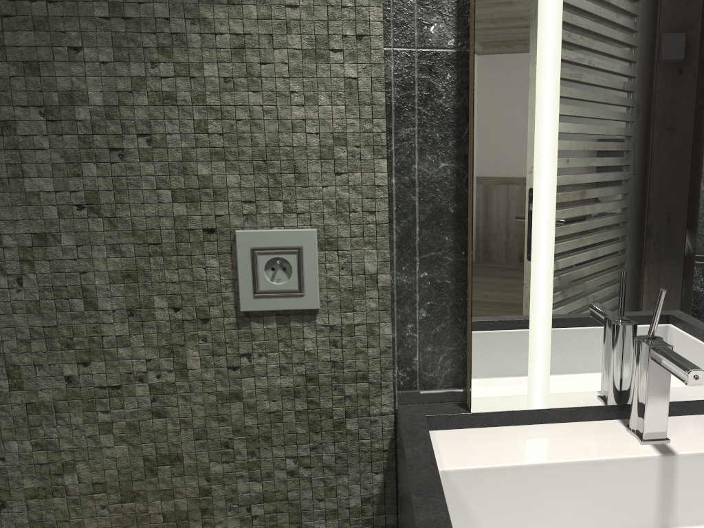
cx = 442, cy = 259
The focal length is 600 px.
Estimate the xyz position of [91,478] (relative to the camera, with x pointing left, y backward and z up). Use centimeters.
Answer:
(57, -97, -35)

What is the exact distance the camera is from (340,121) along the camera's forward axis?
922 millimetres

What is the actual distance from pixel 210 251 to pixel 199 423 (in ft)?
0.94

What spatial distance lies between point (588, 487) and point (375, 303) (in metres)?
0.43

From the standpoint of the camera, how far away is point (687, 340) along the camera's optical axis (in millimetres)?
1019

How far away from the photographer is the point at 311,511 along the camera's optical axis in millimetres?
1030

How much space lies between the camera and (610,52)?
92 cm

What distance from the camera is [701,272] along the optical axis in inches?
39.4

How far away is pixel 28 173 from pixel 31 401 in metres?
0.35

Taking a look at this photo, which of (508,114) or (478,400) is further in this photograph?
(478,400)

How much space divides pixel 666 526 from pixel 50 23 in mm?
1174

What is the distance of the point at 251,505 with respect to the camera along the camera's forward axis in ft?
3.32

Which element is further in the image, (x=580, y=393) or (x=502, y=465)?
(x=580, y=393)

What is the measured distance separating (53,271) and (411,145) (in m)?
0.58

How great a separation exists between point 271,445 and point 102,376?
28 centimetres

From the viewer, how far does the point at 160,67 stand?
88 cm

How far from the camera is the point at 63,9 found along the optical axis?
0.85 meters

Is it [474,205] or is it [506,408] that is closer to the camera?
[474,205]

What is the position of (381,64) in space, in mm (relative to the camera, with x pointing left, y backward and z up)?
(93, -917, 297)

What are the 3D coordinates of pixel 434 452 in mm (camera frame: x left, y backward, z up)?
(12, -861, -277)

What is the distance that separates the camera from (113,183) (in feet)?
2.94
